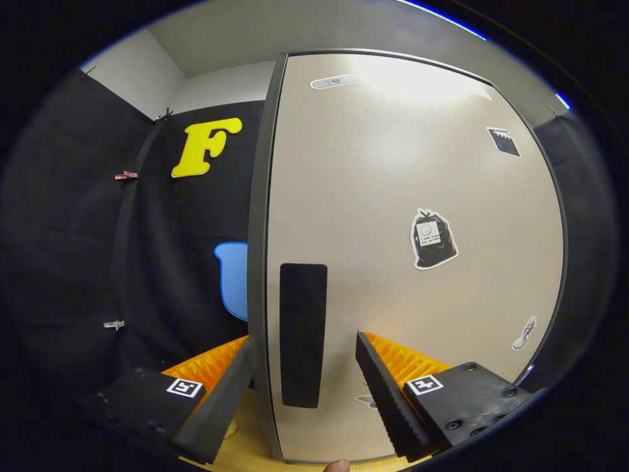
the point at column 141, row 242 z-depth: 0.548 m.
extra depth of the point at column 181, row 359 over the point at column 429, row 352: 0.408 m.
the point at column 183, row 340 z-depth: 0.561 m.
